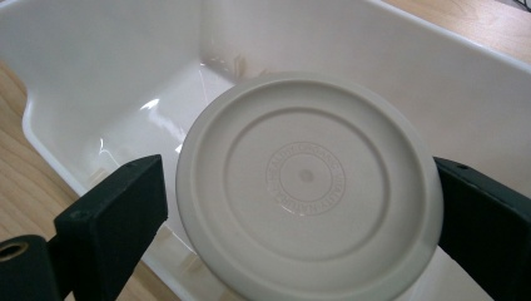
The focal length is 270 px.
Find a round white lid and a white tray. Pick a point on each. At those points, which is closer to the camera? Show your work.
Round white lid: at (311, 195), depth: about 8.6 cm
White tray: at (124, 64), depth: about 17.1 cm
Compare the depths: 8.6 < 17.1
Answer: round white lid
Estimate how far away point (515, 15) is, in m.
0.283
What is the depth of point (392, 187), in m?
0.084
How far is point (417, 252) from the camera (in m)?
0.071
